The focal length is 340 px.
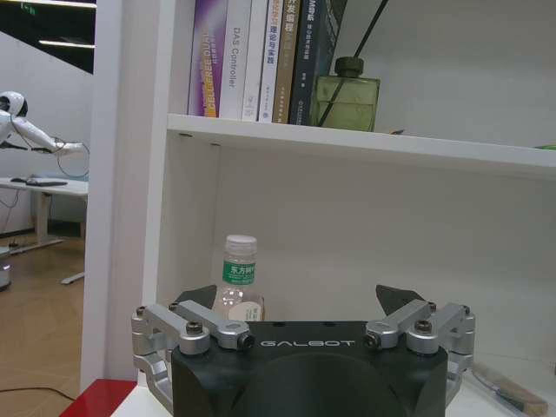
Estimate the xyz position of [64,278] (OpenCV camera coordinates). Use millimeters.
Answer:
(-1712, 526, 2726)

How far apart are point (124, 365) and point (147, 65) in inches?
23.75

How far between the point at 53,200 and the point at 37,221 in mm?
640

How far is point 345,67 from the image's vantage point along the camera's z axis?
47.9 cm

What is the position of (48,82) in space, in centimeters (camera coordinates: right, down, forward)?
(-264.3, -150.6, 390.3)

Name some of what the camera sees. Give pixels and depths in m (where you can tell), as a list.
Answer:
- green glass bottle (347, 99)
- green label (236, 280): 0.425 m

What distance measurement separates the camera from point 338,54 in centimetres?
59.5

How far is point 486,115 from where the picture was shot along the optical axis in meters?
0.58

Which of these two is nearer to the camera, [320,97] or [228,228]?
[320,97]

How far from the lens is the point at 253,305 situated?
0.43m

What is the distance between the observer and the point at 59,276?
2.75 m

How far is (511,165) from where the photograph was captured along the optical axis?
0.39 metres

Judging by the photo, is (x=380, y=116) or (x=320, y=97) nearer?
(x=320, y=97)

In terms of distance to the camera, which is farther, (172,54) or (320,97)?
(320,97)

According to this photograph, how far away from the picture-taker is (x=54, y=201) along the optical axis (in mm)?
3983

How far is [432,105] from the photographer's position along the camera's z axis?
1.934 feet

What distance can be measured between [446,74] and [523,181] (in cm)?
22.8

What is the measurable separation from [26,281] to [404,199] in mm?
2950
